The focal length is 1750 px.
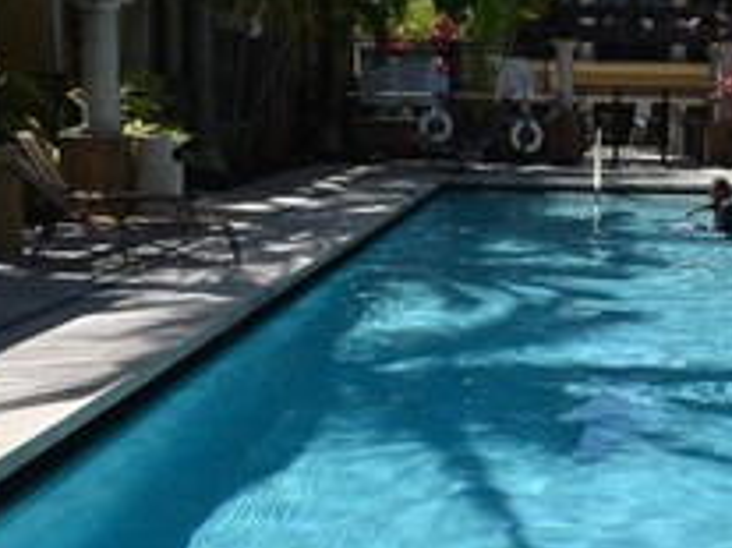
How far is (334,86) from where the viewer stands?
33649 mm

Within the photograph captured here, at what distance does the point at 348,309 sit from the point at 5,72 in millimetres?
7838

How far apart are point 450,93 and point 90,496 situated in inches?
996

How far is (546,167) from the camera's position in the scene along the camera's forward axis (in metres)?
32.2

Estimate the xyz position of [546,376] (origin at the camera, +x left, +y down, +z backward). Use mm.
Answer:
(-1222, 694, -11819)

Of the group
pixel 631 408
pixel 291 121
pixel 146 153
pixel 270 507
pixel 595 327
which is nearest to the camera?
pixel 270 507

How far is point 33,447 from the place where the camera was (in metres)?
7.97

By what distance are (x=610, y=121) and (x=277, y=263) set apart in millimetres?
22182

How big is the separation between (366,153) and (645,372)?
71.9 feet

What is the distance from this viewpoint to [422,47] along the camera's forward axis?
34.6m

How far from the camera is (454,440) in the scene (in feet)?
32.3

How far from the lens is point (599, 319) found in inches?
569

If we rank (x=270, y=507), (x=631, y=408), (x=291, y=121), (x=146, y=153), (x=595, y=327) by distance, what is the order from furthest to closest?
(x=291, y=121) → (x=146, y=153) → (x=595, y=327) → (x=631, y=408) → (x=270, y=507)

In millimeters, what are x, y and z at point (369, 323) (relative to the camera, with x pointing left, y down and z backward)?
(-30, 397, -14061)

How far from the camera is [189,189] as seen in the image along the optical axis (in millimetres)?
23673

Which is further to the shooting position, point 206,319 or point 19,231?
point 19,231

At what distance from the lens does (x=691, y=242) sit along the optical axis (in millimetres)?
20670

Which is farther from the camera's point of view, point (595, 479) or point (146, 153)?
point (146, 153)

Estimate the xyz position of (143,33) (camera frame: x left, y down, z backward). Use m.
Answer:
(3.16, -3.42, -24.91)

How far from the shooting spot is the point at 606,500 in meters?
8.59

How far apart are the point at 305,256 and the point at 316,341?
2.91 m

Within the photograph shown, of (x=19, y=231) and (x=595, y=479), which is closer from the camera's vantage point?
(x=595, y=479)

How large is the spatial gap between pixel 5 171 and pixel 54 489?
756 centimetres
